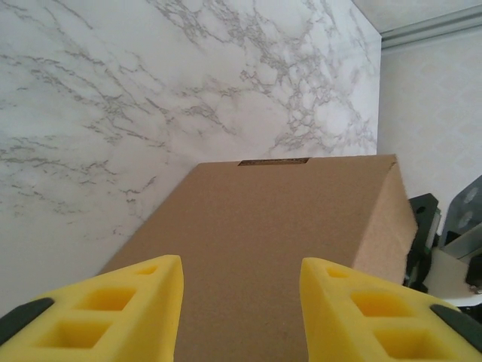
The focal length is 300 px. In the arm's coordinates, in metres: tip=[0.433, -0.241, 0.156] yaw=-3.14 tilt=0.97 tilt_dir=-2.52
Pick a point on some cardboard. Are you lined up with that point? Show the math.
Cardboard: pixel (242, 222)
Spot straight below the gripper: (73, 222)
Gap right in the picture ≈ 0.060 m
Gap up in the picture ≈ 0.004 m
Picture right, in the arm's axes = (cos(yaw), sin(yaw)) = (cos(-3.14), sin(-3.14)) = (-1.000, -0.002)
Picture up, in the arm's axes = (-sin(yaw), cos(yaw)) = (0.002, -1.000)
Move = gap right × picture right + gap up × picture up = 0.060 × (-1.000, -0.002) + 0.004 × (0.002, -1.000) = (-0.060, -0.004) m
Target = tip + move = (0.433, -0.241) + (-0.060, -0.004) = (0.373, -0.245) m
Length of the move = √((-0.060)² + (-0.004)²) = 0.060 m
Lined up (within 0.02 m)? 0.060 ≥ 0.02, so no
